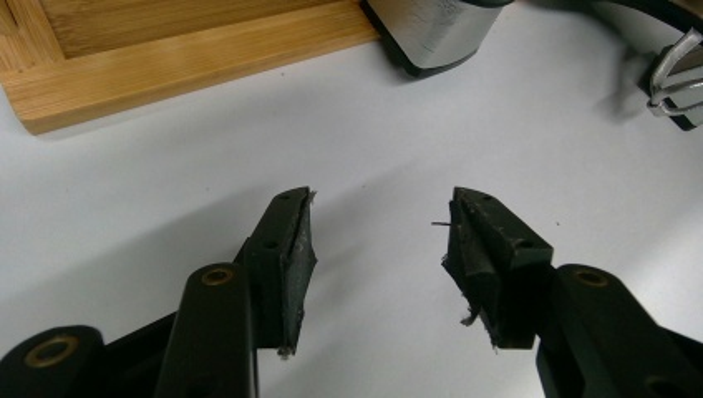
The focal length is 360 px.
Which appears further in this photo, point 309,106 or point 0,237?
point 309,106

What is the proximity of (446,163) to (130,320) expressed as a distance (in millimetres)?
150

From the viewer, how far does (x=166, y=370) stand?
51mm

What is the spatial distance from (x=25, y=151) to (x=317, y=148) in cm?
10.7

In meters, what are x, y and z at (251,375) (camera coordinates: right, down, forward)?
(-0.014, 0.025, 0.051)

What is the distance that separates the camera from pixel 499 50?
8.70 inches

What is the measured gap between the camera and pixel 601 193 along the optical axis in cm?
21.1

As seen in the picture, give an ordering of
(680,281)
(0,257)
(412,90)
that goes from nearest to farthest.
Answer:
(0,257)
(412,90)
(680,281)

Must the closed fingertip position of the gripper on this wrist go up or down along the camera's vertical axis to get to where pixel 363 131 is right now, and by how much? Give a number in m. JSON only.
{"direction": "up", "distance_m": 0.040}

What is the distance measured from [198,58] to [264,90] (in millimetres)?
30

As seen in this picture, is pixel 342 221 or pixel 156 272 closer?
pixel 156 272

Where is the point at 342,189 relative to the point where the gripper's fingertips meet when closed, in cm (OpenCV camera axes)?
(-1.4, -1.2, 4.7)

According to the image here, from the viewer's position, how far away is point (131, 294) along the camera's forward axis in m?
0.12

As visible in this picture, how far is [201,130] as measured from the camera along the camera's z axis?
14.8 centimetres

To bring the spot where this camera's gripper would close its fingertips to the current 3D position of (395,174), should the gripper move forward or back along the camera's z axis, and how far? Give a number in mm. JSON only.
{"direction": "forward", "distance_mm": 57}

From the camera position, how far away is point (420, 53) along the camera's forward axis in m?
0.17

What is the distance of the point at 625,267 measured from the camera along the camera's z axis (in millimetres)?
200

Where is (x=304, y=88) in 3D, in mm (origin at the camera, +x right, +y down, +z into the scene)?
(-22, -52, 170)

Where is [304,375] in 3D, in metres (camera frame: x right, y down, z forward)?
(-0.018, 0.065, 0.133)

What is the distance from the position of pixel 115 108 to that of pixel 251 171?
2.19 inches

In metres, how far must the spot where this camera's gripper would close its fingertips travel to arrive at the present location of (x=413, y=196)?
0.06

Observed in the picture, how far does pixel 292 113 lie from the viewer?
0.16 metres

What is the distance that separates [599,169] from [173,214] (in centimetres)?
23.3

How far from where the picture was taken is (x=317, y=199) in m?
0.15

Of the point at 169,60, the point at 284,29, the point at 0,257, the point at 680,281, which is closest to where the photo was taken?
the point at 0,257

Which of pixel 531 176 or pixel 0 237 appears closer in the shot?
pixel 0 237

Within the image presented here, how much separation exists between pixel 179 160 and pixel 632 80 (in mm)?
301
